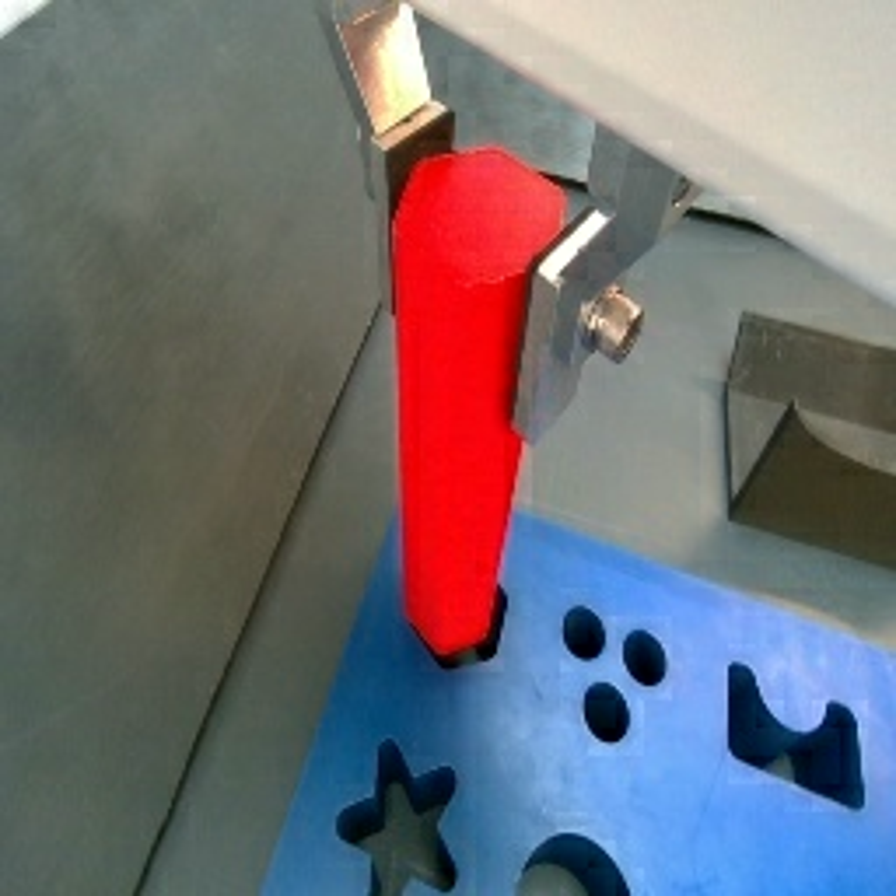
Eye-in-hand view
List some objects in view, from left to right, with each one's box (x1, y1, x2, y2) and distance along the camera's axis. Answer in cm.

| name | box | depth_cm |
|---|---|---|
| blue board with holes | [262, 514, 896, 896] | 21.7 |
| gray block with curved cutout | [728, 315, 896, 567] | 35.2 |

